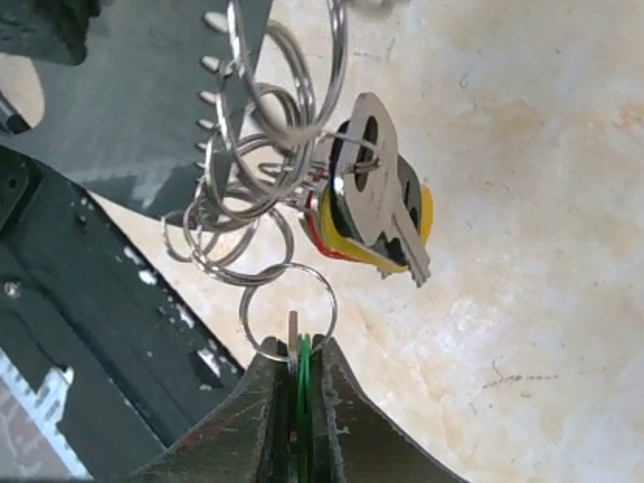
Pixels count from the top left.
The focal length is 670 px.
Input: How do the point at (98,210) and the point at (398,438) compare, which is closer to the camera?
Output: the point at (398,438)
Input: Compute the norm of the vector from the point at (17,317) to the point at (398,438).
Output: 37.7 cm
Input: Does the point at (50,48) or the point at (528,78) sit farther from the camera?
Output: the point at (528,78)
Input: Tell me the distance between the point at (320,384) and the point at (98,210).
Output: 31.2 cm
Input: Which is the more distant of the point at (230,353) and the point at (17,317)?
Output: the point at (17,317)
